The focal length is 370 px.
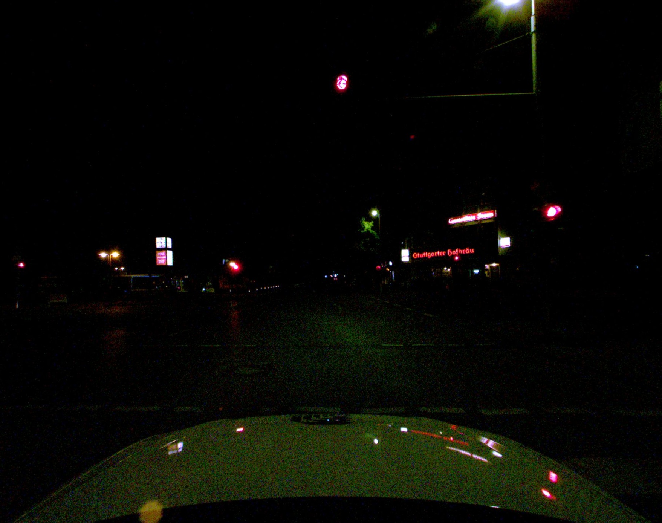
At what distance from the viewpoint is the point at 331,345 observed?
812 centimetres

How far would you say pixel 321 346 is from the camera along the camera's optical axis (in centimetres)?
813

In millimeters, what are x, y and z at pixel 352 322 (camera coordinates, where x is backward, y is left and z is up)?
(-12427, -706, -2070)

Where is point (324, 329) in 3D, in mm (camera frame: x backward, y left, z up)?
(-10623, 216, -1981)

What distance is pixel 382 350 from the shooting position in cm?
770

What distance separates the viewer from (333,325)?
11639 mm

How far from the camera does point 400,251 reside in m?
48.6

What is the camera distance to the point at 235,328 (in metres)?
11.3

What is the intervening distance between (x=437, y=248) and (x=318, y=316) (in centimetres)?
2666

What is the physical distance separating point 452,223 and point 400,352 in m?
32.1

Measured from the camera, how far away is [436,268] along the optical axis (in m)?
43.8

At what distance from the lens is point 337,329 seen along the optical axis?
10.9 m

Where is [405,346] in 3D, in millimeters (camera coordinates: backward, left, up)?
(-8088, -1625, -1861)

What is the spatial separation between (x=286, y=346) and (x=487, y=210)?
31.3 meters

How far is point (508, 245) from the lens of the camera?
1303 inches

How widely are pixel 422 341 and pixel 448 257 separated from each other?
30202mm

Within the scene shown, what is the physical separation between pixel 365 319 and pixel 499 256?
2624 centimetres
